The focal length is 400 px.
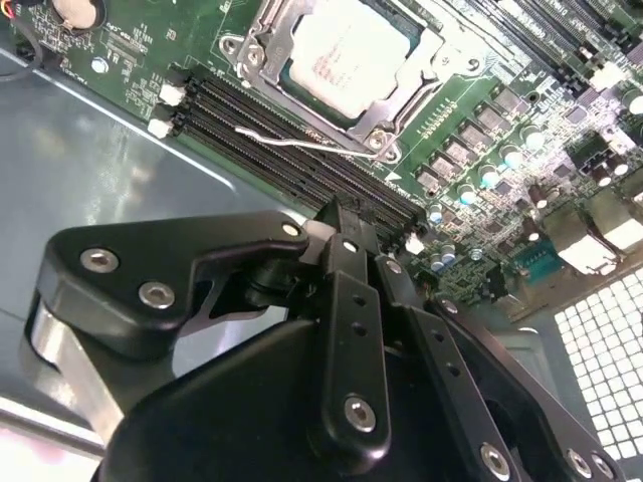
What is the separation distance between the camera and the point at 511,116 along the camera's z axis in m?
0.18

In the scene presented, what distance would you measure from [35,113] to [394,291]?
0.18 metres

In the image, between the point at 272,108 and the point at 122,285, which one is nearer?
the point at 122,285

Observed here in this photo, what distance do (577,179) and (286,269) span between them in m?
0.17

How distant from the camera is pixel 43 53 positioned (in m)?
0.20

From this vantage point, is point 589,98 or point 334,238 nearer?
point 334,238

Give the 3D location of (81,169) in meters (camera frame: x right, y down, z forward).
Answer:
(-0.107, -0.032, 0.178)

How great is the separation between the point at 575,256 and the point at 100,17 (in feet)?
0.82

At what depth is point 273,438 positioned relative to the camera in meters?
0.06

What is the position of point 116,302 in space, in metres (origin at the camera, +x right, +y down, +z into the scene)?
(-0.033, 0.010, 0.064)

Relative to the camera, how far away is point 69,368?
6.9 cm

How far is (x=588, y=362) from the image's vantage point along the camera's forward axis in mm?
185

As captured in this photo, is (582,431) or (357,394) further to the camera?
(582,431)

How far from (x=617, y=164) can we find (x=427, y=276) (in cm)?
11.8

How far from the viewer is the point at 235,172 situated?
22.6 centimetres

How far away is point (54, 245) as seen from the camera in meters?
0.07

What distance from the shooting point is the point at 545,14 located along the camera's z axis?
6.11 inches
